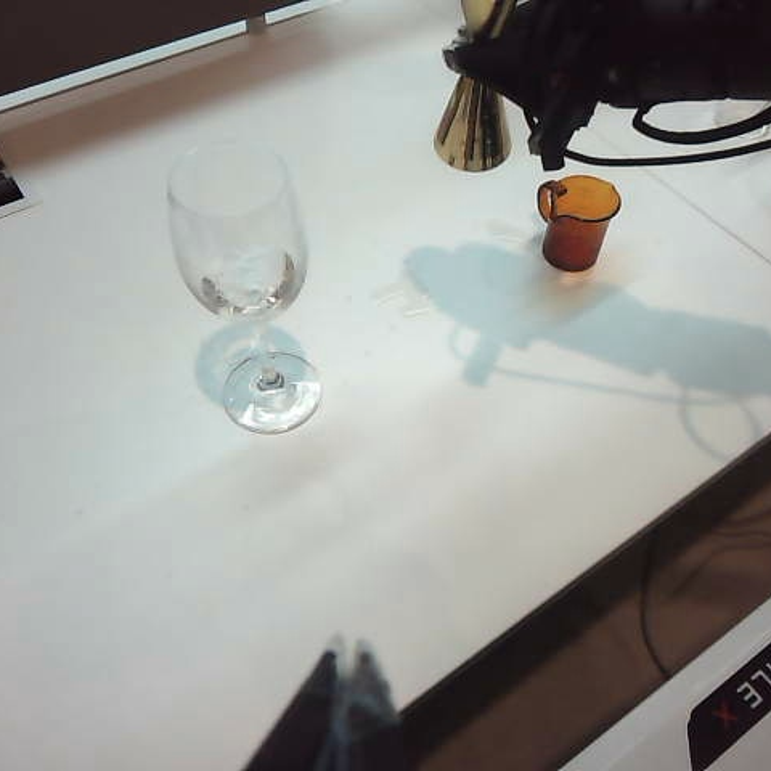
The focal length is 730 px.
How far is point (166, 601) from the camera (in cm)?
46.6
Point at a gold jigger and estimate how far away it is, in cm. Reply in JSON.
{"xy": [473, 137], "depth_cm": 46.0}
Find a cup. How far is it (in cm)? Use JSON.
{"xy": [580, 204], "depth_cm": 62.3}
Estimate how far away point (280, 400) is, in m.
0.551
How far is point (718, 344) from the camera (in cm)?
60.5
